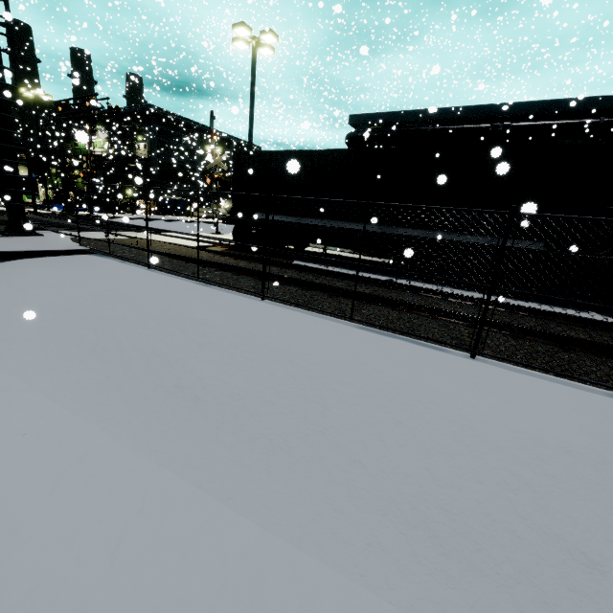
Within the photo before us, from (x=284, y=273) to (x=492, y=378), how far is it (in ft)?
21.1

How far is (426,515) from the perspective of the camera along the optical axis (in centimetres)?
238

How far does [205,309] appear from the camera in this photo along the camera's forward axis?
5.68 metres

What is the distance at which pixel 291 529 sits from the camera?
7.22ft

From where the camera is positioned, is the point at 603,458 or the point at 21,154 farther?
the point at 21,154

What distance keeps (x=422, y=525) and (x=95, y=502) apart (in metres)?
2.22

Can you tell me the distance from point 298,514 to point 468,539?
4.10 ft

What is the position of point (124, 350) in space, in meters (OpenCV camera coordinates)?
(-2.63, 0.63, 4.44)

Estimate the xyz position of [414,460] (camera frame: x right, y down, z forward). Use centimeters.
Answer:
(97, 139, 277)

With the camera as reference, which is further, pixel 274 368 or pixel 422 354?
pixel 422 354

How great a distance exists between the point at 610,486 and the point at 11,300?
8.88 m

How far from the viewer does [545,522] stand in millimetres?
2295

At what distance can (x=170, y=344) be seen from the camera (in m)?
4.45

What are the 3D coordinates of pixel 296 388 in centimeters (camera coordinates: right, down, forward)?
(-12, 95, 357)

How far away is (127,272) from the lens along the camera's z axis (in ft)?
26.4

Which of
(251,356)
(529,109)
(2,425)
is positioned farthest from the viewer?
(529,109)

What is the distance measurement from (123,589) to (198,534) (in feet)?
1.17

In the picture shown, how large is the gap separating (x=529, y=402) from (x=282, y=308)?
423 cm

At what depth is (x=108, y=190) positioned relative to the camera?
41.4 metres

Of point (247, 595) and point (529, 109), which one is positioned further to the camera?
point (529, 109)

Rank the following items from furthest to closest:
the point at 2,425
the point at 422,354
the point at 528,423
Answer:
the point at 422,354
the point at 528,423
the point at 2,425

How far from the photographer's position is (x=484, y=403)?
3.45 metres

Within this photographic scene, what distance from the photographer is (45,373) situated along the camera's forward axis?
379cm
